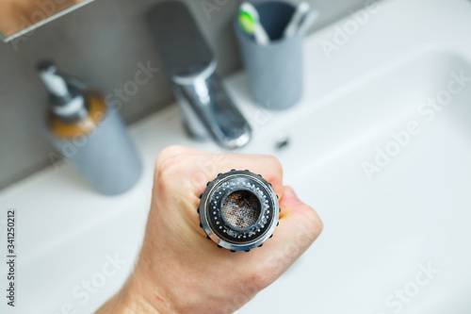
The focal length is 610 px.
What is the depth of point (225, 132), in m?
0.626
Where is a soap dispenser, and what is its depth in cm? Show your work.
Location: (89, 133)
Edge pixels: (40, 62), (127, 190)
Span in pixels = √((127 − 40)² + (190 − 62)²) = 155 px
True span ≈ 15.5 cm
Depth = focal length × true span ÷ span in pixels = 610 × 15.5 ÷ 155 = 61.0 cm
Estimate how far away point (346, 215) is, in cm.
73.0
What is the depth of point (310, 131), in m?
0.750
